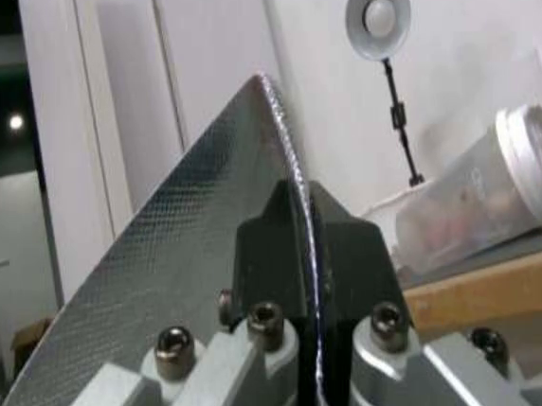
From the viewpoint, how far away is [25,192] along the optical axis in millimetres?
6110

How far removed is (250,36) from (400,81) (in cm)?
63.9

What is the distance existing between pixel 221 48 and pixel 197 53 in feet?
0.300

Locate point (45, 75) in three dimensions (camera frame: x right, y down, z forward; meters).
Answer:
(-0.707, -0.302, 1.429)

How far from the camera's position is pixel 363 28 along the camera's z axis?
3.005ft

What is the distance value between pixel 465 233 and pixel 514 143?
76 millimetres

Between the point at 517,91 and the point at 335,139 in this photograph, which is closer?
the point at 517,91

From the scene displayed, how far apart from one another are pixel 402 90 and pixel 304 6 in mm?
478

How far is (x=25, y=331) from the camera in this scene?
16.991 feet

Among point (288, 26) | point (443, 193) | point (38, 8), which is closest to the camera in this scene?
point (443, 193)

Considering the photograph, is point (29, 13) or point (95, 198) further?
point (29, 13)

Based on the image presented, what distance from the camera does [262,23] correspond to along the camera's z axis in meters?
1.713

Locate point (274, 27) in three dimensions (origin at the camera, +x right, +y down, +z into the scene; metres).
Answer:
(0.013, -0.497, 1.742)

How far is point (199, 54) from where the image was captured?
1562 mm

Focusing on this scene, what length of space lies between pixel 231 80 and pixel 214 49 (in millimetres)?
100

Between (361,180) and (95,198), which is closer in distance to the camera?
(95,198)

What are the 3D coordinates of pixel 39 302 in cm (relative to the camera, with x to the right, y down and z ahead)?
(-294.5, 95.0, 581.9)

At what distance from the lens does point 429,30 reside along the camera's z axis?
113.6 centimetres

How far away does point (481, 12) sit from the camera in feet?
3.310

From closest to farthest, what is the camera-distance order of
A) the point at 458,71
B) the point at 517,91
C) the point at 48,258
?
the point at 517,91, the point at 458,71, the point at 48,258

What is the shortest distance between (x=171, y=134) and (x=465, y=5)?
2.939 feet

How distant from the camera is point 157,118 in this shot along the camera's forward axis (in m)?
1.491

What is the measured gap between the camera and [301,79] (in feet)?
5.369
